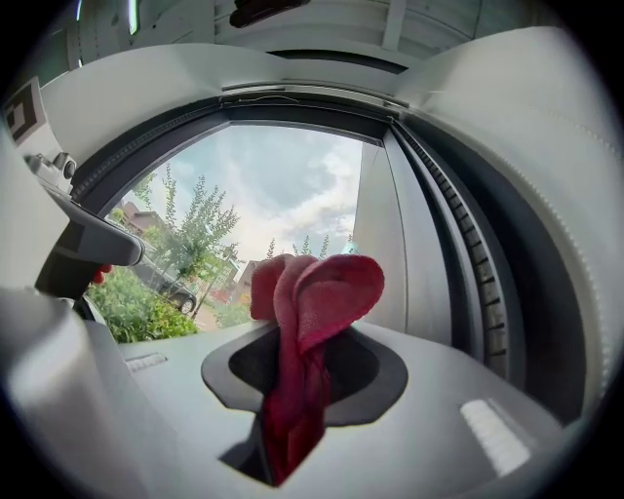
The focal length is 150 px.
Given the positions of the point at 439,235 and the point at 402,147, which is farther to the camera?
the point at 402,147

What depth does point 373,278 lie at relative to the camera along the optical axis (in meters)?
0.080

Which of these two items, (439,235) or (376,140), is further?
(376,140)

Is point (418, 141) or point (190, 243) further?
point (190, 243)

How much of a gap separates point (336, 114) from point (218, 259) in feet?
10.535

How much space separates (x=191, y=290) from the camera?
2.566 metres

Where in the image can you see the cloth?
(310,293)

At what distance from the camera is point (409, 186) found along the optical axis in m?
0.184

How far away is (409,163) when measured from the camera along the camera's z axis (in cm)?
19.7

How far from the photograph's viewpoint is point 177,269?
234.9 cm

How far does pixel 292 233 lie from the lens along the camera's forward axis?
2.612 metres

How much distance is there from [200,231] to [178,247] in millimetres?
539

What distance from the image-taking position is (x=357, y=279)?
0.085 metres

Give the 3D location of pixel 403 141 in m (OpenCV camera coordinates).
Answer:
(0.195, -0.224, 0.246)

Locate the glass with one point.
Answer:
(264,196)

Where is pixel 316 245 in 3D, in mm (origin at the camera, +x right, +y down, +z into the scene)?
(76, -26, 2502)

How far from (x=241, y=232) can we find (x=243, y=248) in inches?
13.30

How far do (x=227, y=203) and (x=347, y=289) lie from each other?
3.081 m

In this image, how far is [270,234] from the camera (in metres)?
2.613
